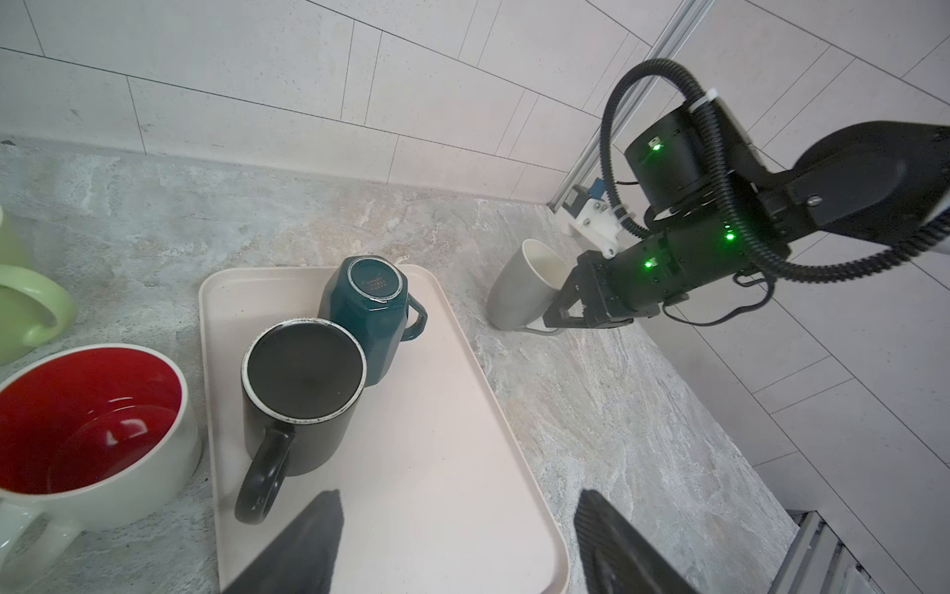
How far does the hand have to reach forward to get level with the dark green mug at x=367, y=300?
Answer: 17.7 centimeters
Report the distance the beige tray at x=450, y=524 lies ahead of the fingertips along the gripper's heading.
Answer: 12.1 centimeters
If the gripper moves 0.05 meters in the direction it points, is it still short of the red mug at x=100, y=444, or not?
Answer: yes
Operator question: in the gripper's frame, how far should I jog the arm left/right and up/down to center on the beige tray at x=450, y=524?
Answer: left 1.0 centimeters / down 20.3 centimeters
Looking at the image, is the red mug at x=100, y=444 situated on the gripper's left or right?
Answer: left
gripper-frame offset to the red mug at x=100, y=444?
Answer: left 24.9 centimeters / down 9.1 centimeters / forward 10.3 centimeters
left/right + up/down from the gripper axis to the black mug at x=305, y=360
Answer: left 10.8 centimeters / down 4.3 centimeters
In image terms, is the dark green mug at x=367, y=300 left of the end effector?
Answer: yes
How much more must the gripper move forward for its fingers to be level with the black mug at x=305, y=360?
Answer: 12.8 centimeters
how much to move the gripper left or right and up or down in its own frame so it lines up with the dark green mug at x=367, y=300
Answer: left 7.5 centimeters / down 2.4 centimeters
